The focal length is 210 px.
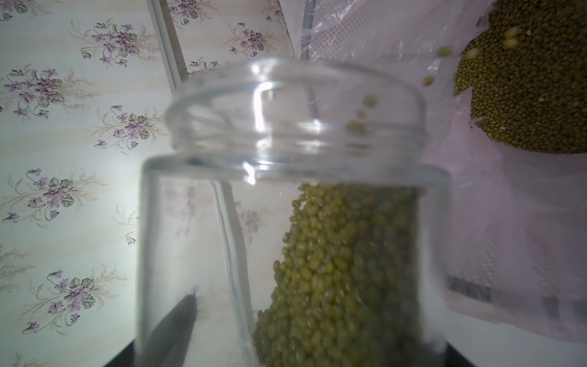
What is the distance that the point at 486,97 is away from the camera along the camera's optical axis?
25.5cm

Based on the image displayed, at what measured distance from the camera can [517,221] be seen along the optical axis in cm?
12.3

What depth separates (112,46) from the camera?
0.546 metres

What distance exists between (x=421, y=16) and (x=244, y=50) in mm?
608

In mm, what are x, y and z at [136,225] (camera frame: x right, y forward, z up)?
(-382, 512, -105)

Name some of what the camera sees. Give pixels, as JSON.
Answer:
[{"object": "jar", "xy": [295, 190]}]

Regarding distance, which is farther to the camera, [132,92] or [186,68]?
[186,68]

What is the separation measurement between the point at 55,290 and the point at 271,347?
65.2 centimetres

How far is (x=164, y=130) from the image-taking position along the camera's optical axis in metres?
0.562

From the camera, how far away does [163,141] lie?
21.97 inches

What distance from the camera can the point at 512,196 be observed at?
0.141m

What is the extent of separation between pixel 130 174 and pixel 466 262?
0.652 metres

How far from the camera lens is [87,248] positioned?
47.3cm

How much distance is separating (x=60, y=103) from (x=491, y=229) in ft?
2.615

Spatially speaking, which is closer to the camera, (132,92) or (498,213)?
(498,213)

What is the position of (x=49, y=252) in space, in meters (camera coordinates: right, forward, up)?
(-0.525, 0.450, -0.148)

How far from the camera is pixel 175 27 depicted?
60.7 centimetres

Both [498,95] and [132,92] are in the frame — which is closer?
[498,95]
